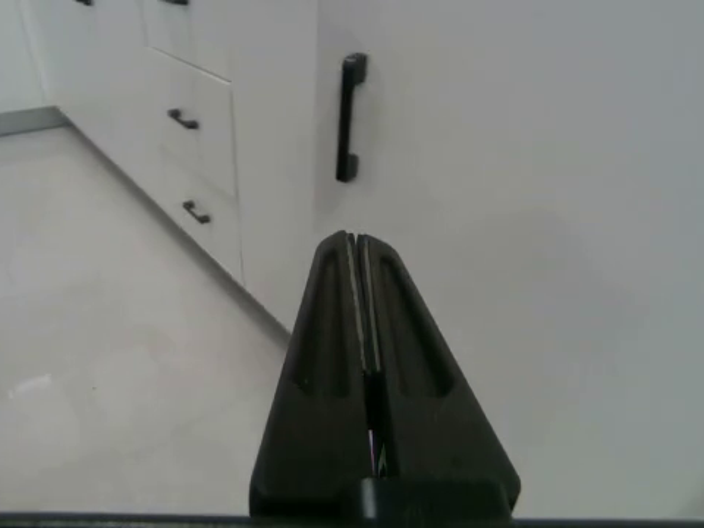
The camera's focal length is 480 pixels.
Given 200 mm, is pixel column 506, row 46 nearer the camera than that?
Answer: No.
Is pixel column 9, row 398 nearer to the camera than pixel column 662, row 497, or the other way round? Use a full sentence.
Answer: In the comparison between pixel column 662, row 497 and pixel column 9, row 398, the closer to the camera is pixel column 662, row 497.
Find the real distance, not the image one, between pixel column 109, row 427 and pixel column 166, row 267. Use a full sentence.
Answer: The real-world distance between pixel column 109, row 427 and pixel column 166, row 267 is approximately 555 mm.
Which is the closer of the two, pixel column 166, row 267 or pixel column 283, row 96? Use a full sentence.
Answer: Comparing how far pixel column 166, row 267 and pixel column 283, row 96 are from the camera, the nearer is pixel column 283, row 96.
What is the distance between the camera and pixel column 109, row 427? Use a full sentence.
Answer: The estimated depth of pixel column 109, row 427 from the camera is 895 mm.
